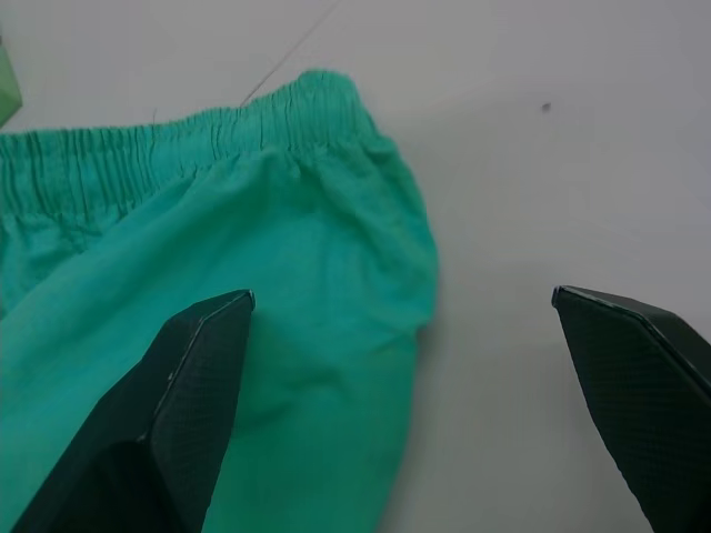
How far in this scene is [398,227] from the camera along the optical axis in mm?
108

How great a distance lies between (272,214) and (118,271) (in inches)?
1.57

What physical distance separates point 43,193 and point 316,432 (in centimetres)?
9.5

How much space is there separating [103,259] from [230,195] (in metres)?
0.03

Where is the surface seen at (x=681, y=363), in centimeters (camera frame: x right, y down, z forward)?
(4.7, 1.4, 6.3)

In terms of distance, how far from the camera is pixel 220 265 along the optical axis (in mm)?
109

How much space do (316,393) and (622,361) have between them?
6.0cm

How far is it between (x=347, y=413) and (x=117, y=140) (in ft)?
0.31

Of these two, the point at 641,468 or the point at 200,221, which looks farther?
the point at 200,221

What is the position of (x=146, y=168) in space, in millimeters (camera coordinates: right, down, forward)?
(-58, -27, 120)

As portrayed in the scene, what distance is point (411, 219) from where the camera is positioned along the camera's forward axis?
0.361 feet

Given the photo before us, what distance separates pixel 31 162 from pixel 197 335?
0.09 metres

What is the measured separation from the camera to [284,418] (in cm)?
9.6

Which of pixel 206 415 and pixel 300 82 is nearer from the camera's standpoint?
pixel 206 415

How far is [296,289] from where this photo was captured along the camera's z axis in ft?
0.34

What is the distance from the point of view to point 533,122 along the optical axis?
125mm

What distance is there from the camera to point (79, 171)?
4.57 inches

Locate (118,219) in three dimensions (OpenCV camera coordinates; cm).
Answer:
(-6.5, -1.3, 11.8)

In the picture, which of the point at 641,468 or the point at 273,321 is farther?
the point at 273,321

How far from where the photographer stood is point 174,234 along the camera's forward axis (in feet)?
0.36

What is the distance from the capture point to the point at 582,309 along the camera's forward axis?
0.09m
